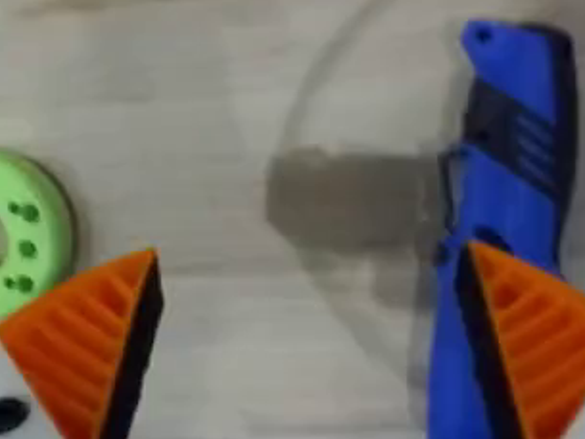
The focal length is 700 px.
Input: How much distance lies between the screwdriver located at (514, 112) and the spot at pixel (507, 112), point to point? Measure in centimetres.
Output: 0.3
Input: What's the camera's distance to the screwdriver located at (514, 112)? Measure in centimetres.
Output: 27.7
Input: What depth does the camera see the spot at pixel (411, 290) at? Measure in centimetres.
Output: 33.6
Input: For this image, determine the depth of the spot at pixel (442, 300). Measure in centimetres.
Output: 30.0
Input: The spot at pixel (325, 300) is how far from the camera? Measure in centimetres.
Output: 34.6
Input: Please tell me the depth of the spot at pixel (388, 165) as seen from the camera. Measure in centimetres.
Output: 32.6
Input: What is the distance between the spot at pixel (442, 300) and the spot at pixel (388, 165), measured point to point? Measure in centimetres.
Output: 6.8
